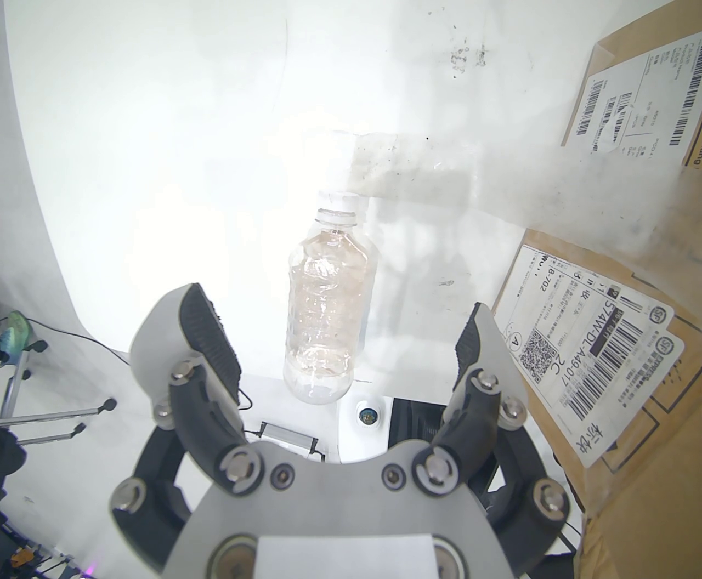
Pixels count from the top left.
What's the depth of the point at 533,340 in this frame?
17.9 centimetres

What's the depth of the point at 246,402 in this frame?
120.9 centimetres

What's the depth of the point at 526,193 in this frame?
19.3 centimetres

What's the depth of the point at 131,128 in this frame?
21.3 centimetres

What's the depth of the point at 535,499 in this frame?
6.0 centimetres

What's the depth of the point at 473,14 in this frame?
15.7 centimetres

